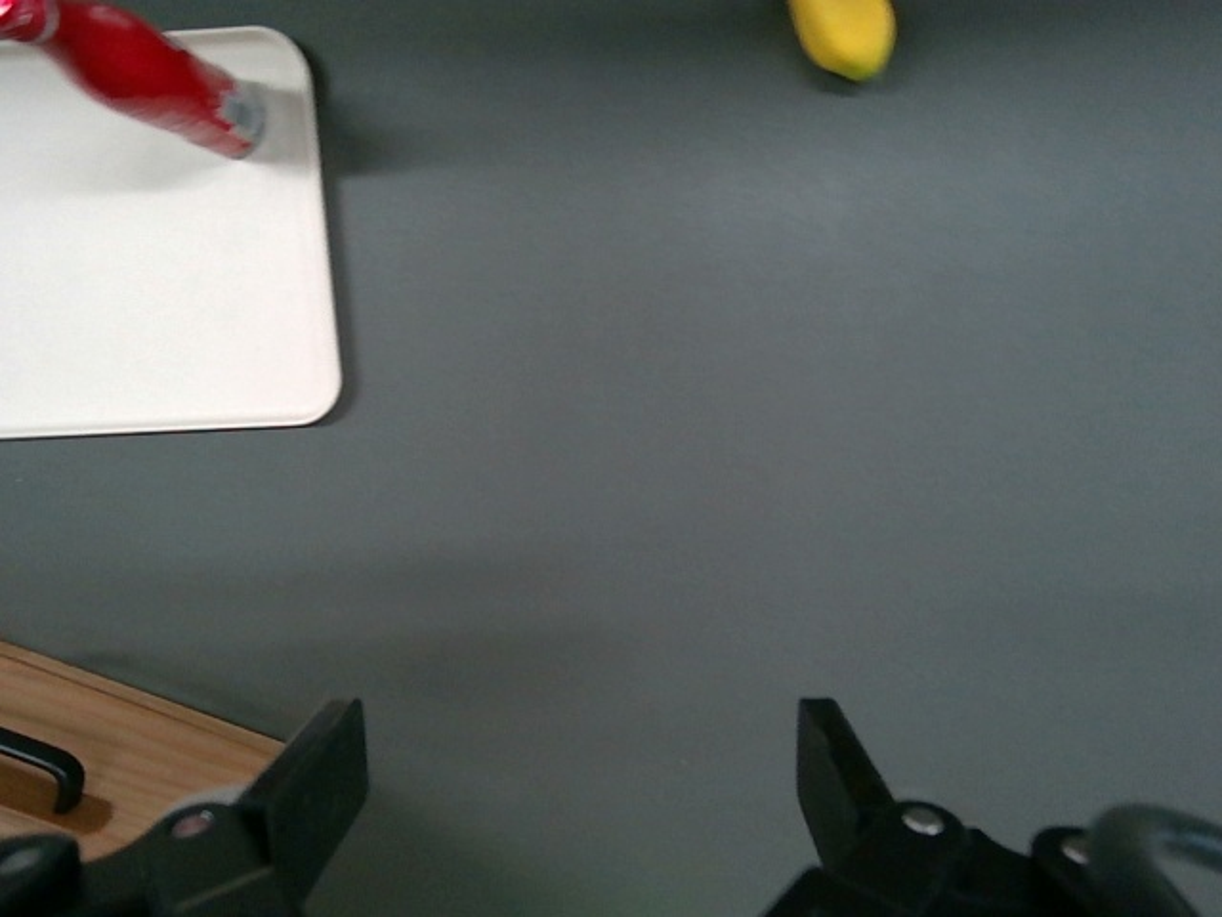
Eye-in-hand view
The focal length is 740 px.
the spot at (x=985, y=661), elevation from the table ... 0 cm
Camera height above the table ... 53 cm
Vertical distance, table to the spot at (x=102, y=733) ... 4 cm
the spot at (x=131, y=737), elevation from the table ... 4 cm
